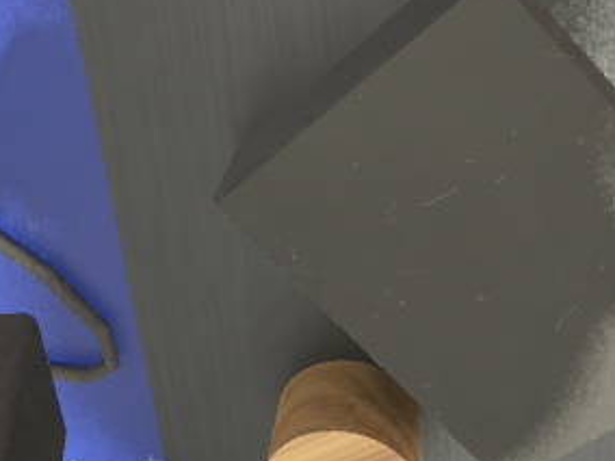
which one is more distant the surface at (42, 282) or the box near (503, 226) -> The surface at (42, 282) is deeper.
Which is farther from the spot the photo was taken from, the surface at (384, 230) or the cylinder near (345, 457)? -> The cylinder near (345, 457) is further.
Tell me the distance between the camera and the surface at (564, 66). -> It's roughly 13.9 centimetres from the lens.
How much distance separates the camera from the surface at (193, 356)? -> About 20.7 centimetres from the camera.
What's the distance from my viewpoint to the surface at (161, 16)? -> Looks like 16.7 centimetres.
